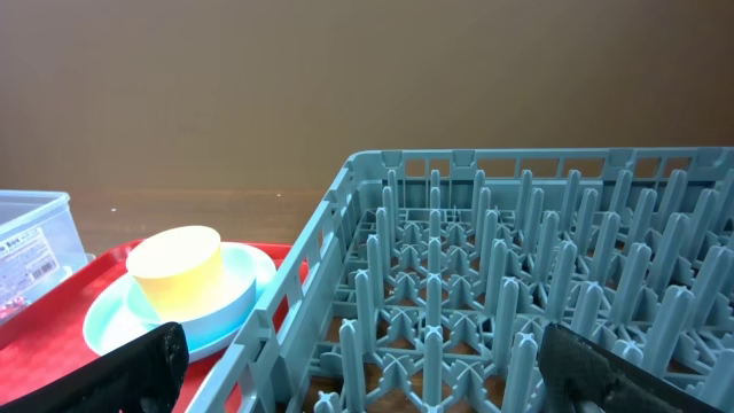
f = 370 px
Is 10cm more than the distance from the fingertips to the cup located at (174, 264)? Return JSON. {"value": false}
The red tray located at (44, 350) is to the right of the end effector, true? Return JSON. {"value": false}
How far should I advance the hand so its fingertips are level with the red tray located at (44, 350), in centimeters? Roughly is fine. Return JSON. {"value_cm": 19}
